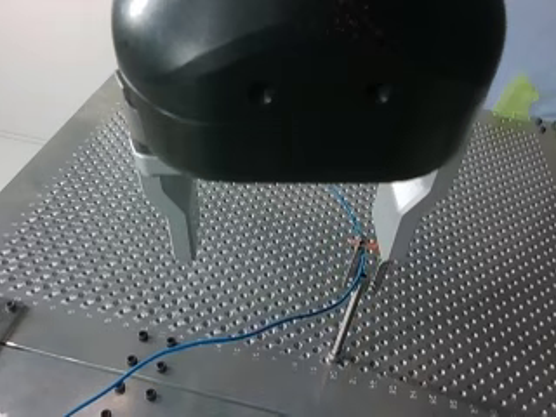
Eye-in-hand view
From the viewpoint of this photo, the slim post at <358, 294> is 49 cm away.
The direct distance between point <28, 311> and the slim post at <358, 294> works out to 34 cm.
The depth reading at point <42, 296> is 55 cm.
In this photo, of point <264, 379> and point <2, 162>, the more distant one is point <2, 162>.
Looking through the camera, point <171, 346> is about 53 cm away.
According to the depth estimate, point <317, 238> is 69 cm from the camera.
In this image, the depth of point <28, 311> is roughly 54 cm.
